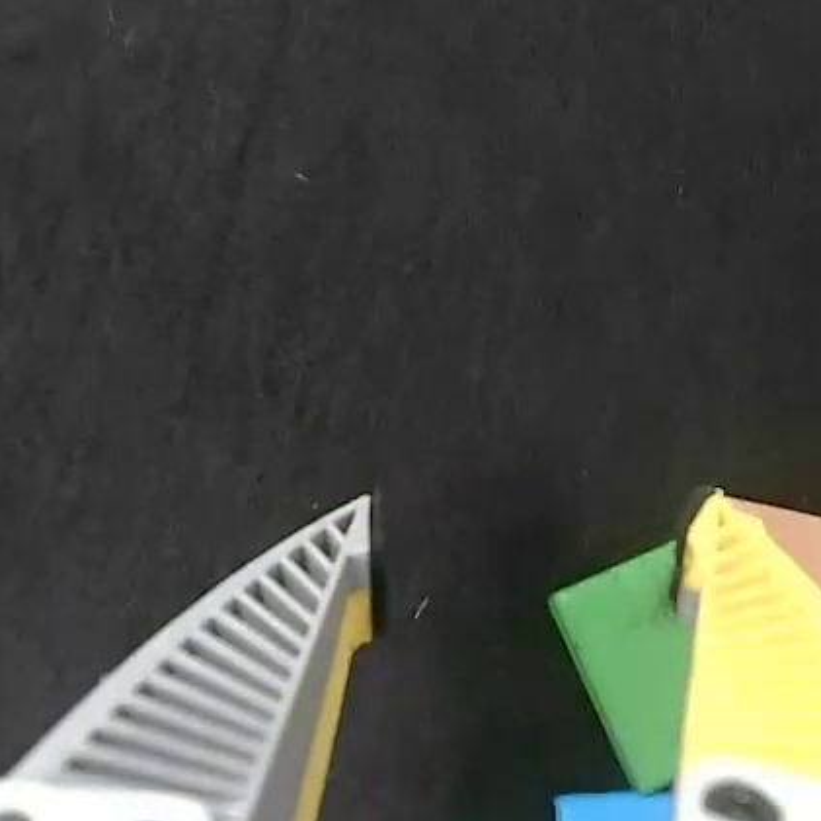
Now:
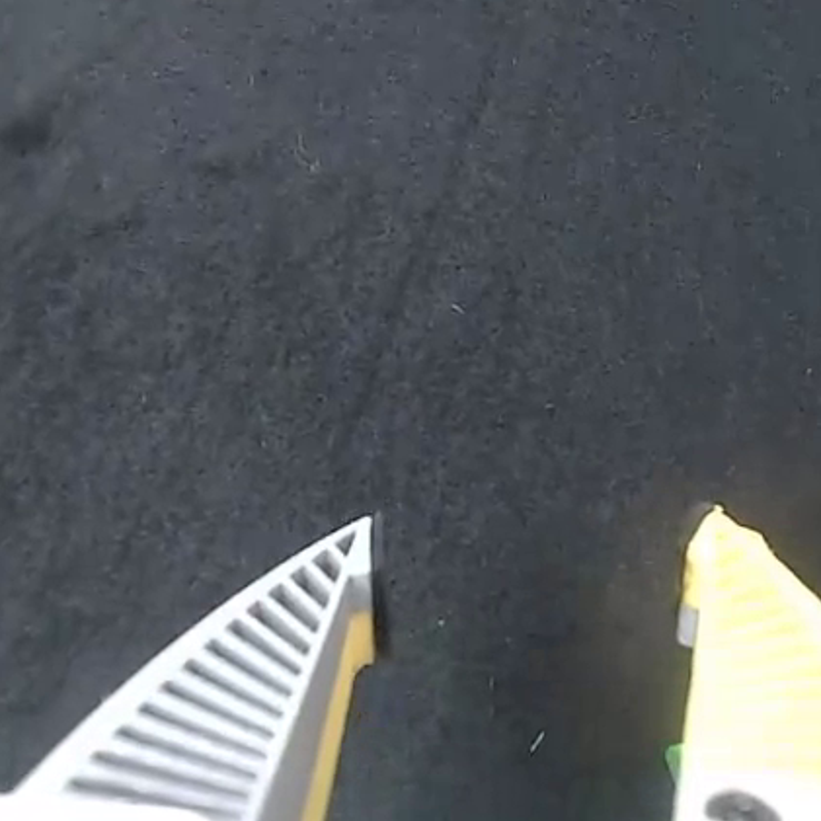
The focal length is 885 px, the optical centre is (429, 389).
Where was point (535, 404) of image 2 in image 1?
[397, 269]
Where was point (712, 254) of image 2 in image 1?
[577, 75]
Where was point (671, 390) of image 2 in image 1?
[541, 233]
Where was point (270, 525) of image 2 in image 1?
[128, 435]
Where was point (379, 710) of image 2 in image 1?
hidden
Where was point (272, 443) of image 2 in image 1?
[120, 349]
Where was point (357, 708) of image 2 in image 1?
hidden
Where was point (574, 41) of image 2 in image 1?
out of view
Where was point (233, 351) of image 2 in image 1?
[66, 257]
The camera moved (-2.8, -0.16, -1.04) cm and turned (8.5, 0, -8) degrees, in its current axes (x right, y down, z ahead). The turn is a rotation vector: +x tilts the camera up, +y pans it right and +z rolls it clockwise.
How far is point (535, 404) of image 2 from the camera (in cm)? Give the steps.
In image 1: (397, 269)
Lens distortion: small
Without the rotation = (397, 269) rotated by (-8.5, 0, 8) degrees = (405, 397)
Shift in x = 405 - 535 = -130 px
Pixels from centre = 405 - 429 = -24 px
Depth = (focal length * move right - pixels from centre * move ahead) / shift = (885 * (-2.8) - (-24) * (-1.04)) / (-130) = (-2478 - 24.96) / (-130) = -2502.96 / (-130) = 19.3 cm
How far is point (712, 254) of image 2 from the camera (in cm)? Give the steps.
In image 1: (577, 75)
Lens distortion: small
Without the rotation = (577, 75) rotated by (-8.5, 0, 8) degrees = (603, 238)
Shift in x = 603 - 712 = -109 px
Pixels from centre = 603 - 429 = 174 px
Depth = (focal length * move right - pixels from centre * move ahead) / shift = (885 * (-2.8) - 174 * (-1.04)) / (-109) = (-2478 - (-180.96)) / (-109) = -2297.04 / (-109) = 21.1 cm
